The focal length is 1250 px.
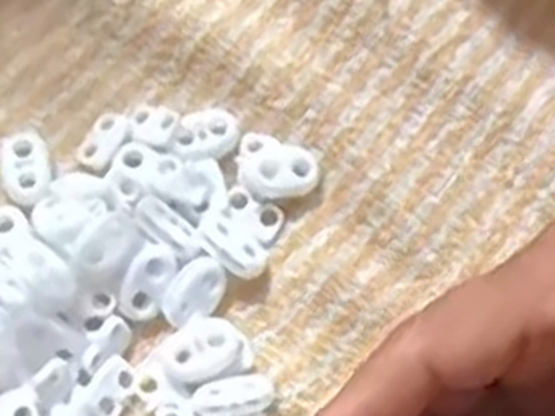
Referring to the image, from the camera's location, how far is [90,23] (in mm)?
392

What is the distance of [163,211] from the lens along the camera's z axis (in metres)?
0.360

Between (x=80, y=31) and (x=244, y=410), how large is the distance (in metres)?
0.133

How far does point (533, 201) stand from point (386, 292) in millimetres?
53

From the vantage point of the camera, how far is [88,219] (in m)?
0.354

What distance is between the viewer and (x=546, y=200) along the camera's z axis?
1.243 ft

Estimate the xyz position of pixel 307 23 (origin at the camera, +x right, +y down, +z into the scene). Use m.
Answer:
(0.009, -0.057, 0.398)

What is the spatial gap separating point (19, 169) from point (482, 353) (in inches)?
6.08

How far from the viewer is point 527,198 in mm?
379

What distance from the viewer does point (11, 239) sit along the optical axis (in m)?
0.356

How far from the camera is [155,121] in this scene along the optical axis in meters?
0.373

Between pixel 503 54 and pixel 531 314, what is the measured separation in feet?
0.444

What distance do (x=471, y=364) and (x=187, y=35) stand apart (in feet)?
0.508

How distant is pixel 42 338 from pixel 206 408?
0.049 metres

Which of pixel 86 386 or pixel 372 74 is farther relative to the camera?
pixel 372 74

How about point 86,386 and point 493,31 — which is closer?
point 86,386

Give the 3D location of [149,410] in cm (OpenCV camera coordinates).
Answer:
(-3.5, 5.6, 34.3)

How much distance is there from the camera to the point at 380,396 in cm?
28.8

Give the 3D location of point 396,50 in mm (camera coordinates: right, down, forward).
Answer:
(35, -47, 392)

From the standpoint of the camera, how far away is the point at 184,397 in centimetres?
34.3
